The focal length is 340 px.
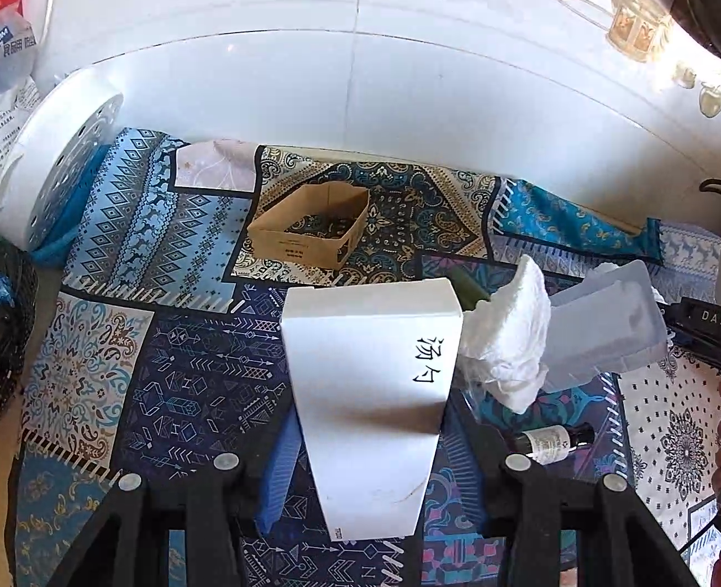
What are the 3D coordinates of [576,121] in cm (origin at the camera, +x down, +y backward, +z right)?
(-17.1, -25.0, 20.6)

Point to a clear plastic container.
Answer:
(610, 320)

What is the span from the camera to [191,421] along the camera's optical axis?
0.653 ft

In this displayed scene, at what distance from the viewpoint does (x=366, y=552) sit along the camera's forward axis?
6.37 inches

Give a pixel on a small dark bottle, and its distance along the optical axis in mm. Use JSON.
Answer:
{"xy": [548, 442], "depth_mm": 185}

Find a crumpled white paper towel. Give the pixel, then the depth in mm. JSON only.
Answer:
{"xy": [511, 336], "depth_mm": 175}

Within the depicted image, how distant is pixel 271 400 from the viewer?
21.5 centimetres

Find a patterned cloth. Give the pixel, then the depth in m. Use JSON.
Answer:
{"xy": [113, 342], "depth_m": 0.223}

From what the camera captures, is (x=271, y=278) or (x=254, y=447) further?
(x=271, y=278)

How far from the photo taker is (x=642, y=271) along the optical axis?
15.1cm

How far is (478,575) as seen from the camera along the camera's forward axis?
6.00 inches

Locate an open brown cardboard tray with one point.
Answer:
(312, 227)

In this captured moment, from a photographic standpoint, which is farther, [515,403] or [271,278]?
[271,278]

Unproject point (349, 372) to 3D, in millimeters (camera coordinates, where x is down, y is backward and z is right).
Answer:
(23, -96, -3)

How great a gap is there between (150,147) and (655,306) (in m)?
0.442

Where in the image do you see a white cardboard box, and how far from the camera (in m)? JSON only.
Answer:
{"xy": [372, 387], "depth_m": 0.099}

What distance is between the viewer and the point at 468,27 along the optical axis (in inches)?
8.08

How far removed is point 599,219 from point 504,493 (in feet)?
1.137

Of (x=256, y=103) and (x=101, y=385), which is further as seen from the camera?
(x=256, y=103)

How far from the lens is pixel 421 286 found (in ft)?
0.320

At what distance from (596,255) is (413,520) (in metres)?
0.356

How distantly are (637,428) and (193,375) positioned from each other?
0.382 meters

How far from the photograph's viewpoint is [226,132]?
30.0 centimetres
